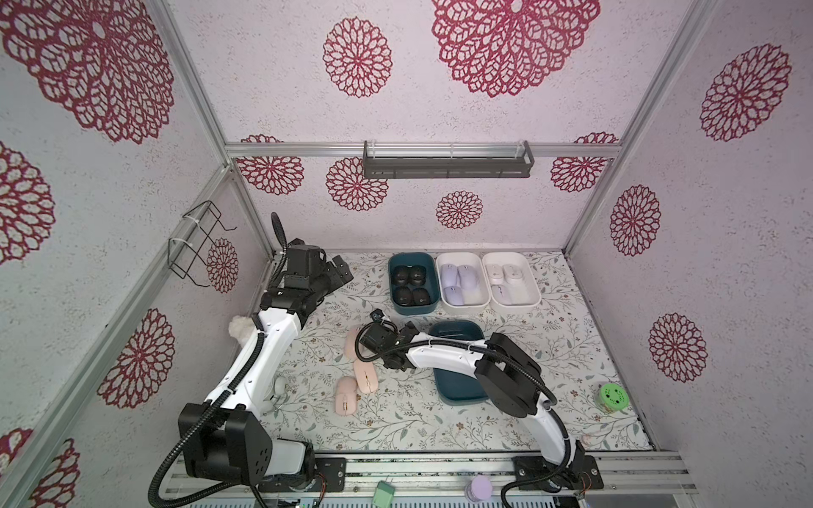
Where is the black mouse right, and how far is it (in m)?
(399, 274), 1.130 m
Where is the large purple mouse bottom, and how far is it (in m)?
(469, 275), 1.121 m
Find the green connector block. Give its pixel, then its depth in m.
(384, 492), 0.711 m
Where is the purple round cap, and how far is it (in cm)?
(478, 489), 65.8 cm
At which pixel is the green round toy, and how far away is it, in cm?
(612, 397), 83.0 cm
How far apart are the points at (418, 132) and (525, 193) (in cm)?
43.6
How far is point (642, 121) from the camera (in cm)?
86.9
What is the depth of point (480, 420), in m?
0.841
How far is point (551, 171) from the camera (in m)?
1.031
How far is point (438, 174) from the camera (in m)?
0.906
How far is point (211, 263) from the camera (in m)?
0.922
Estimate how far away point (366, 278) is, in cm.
115.7
